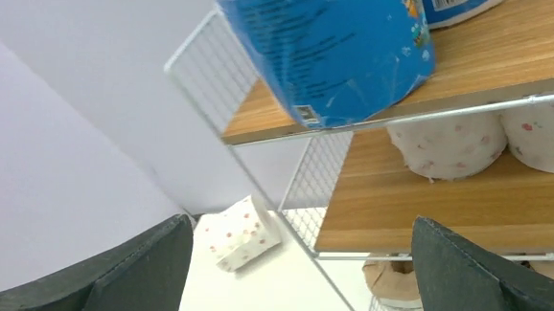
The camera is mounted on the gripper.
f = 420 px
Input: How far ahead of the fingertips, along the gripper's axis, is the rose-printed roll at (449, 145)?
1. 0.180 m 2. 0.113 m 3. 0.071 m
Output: 1
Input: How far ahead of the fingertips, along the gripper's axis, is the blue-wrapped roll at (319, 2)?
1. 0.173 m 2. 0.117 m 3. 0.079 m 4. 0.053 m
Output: 2
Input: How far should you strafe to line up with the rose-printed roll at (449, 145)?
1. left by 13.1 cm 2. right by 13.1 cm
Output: 2
